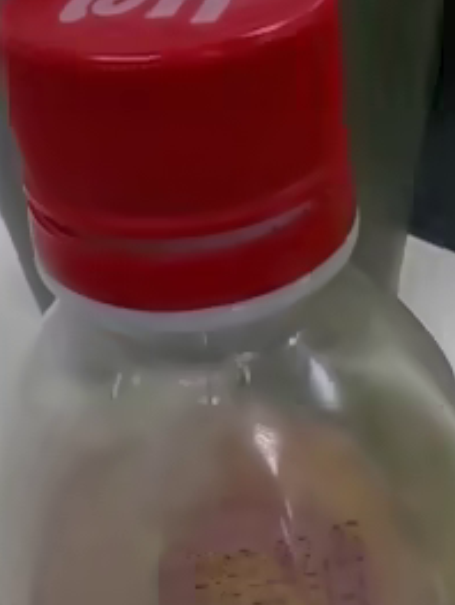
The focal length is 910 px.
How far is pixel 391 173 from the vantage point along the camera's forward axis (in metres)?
0.317

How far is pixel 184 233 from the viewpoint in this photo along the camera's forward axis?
7.7cm

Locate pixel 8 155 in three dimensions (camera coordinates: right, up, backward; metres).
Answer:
(-0.072, 0.047, -0.305)

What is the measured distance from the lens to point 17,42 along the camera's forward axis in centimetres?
7.5

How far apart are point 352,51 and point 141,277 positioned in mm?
206

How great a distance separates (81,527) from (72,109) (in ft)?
0.141

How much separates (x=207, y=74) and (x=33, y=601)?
0.200 ft

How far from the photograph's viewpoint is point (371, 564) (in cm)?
9.3

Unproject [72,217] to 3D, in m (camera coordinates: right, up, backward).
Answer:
(-0.013, 0.007, -0.079)

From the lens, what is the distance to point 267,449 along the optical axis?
0.089 m

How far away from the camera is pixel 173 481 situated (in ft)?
0.292

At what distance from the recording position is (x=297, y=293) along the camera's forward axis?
0.085m

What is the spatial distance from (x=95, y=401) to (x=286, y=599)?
0.092 ft

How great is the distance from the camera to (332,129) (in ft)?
0.267

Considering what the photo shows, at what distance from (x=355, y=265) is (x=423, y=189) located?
1589mm

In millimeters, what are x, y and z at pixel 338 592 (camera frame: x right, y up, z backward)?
(12, -30, -92)

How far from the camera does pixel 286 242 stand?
0.265ft
